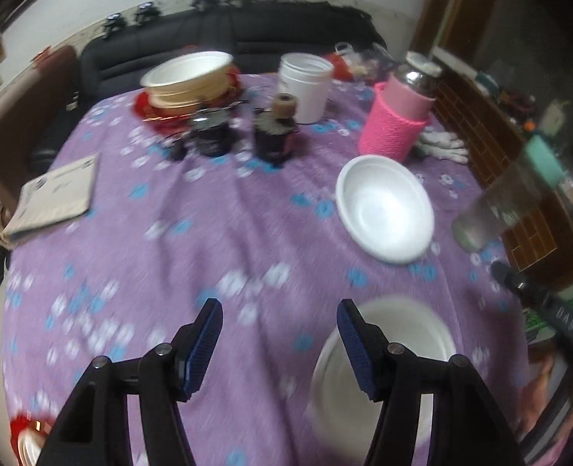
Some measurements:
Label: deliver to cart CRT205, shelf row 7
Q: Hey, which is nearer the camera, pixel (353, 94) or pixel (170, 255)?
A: Closer: pixel (170, 255)
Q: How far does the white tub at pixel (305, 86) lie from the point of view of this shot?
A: It's 30.5cm away.
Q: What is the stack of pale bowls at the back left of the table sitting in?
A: The stack of pale bowls is sitting in a red holder.
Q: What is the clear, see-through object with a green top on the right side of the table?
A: A bottle
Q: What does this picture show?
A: A robot's black grippers reach over a table with a purple flowered cloth, where white bowls, jars, a pink-covered flask and other items are set out.
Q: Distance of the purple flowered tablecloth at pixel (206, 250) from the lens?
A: It's roughly 24.3cm from the lens.
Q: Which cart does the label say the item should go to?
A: The label says it should go to cart CRT205.
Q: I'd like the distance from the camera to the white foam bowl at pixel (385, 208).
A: Approximately 28.4cm.
